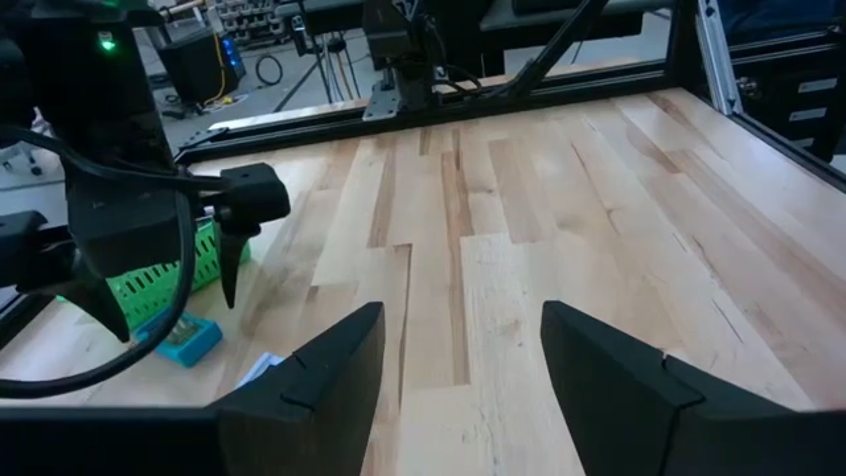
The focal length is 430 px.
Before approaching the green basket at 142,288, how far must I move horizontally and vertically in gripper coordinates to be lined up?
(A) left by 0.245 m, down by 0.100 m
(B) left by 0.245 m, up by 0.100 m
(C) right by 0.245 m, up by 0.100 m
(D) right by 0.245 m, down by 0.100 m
A
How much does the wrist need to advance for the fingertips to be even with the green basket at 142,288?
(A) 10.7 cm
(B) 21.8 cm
B
